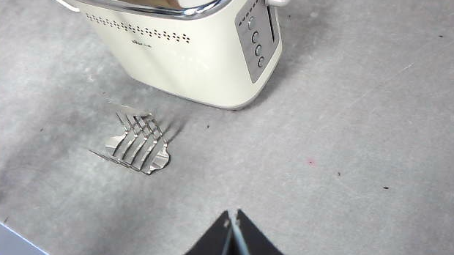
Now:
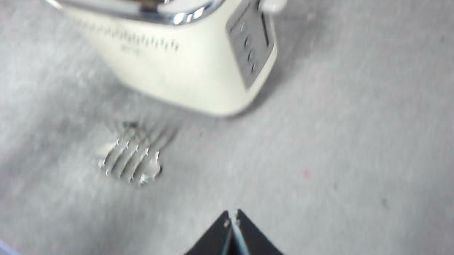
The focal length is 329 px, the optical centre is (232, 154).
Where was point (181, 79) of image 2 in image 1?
[191, 71]
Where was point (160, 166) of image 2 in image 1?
[169, 156]
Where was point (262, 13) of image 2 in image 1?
[268, 8]
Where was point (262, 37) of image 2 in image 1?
[268, 32]
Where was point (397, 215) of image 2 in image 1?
[399, 200]
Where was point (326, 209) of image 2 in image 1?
[331, 195]
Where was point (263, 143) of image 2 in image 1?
[268, 134]
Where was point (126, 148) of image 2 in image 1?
[135, 140]
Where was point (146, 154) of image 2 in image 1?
[154, 146]
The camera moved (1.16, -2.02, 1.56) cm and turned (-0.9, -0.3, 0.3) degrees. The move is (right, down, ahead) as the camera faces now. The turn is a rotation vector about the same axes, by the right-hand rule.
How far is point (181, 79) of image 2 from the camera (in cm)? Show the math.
Match in image 1: (191, 71)
Lens distortion: small
With the camera's turn undone = (191, 71) rotated by (0.9, 0.3, -0.3) degrees = (192, 66)
Shift in y = 66 - 79 = -13 px
Pixels from centre = 66 - 154 = -88 px
Depth = (focal length · move down - pixels from centre · move ahead) / shift = (329 · (-2.02) - (-88) · 1.56) / (-13) = (-664.58 - (-137.28)) / (-13) = -527.3 / (-13) = 40.6 cm
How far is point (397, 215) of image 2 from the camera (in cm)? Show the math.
Match in image 1: (399, 200)
Lens distortion: small
With the camera's turn undone = (399, 200) rotated by (0.9, 0.3, -0.3) degrees = (401, 194)
Shift in y = 194 - 215 = -21 px
Pixels from centre = 194 - 154 = 40 px
Depth = (focal length · move down - pixels from centre · move ahead) / shift = (329 · (-2.02) - 40 · 1.56) / (-21) = (-664.58 - 62.4) / (-21) = -726.98 / (-21) = 34.6 cm
